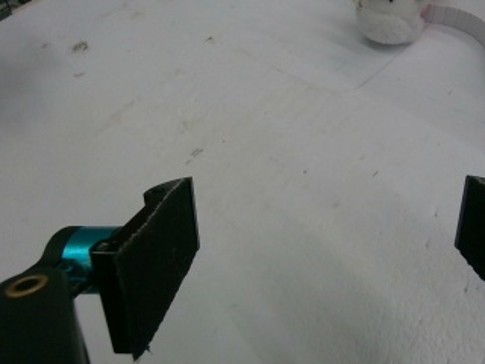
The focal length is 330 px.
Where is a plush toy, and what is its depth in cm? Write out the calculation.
Location: (390, 18)
Opposite edges: (358, 21), (423, 21)
Apparent size = 423 − 358 = 65 px
Actual size ≈ 5.1 cm
Depth = focal length × actual size ÷ apparent size = 330 × 5.1 ÷ 65 = 25.9 cm
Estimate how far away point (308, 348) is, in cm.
15.5
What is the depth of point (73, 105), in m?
0.296
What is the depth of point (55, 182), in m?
0.245
